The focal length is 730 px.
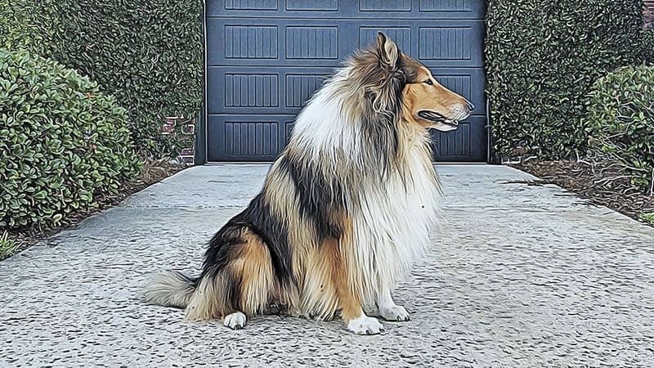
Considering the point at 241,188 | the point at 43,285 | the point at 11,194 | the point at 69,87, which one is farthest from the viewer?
the point at 241,188

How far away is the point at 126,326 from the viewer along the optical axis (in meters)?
3.41

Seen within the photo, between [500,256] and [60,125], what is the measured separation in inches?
133

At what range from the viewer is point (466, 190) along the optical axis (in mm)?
8055

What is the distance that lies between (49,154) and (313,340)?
3.12m

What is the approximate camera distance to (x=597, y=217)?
6.28 meters

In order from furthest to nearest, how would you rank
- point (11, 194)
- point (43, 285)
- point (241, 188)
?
point (241, 188)
point (11, 194)
point (43, 285)

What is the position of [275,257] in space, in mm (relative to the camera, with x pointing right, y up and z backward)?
(-236, -337, -3367)

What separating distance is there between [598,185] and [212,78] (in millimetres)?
5678

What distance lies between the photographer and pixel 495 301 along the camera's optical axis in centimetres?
385

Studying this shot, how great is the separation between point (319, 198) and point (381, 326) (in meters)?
0.66

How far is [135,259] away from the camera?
190 inches

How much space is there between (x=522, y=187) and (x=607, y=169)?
1268 millimetres

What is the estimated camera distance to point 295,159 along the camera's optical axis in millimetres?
3352

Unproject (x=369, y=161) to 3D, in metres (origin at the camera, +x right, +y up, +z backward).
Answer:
(0.19, 0.10, -3.22)

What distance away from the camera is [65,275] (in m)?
4.41

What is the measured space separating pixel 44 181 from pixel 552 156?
715 centimetres

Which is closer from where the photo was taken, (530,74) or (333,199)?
(333,199)

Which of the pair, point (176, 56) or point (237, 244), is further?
point (176, 56)

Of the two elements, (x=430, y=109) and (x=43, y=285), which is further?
(x=43, y=285)

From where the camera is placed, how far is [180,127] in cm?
1028

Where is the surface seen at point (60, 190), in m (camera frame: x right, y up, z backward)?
(-2.01, -0.05, -5.49)

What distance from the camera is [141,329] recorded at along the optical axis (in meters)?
3.36
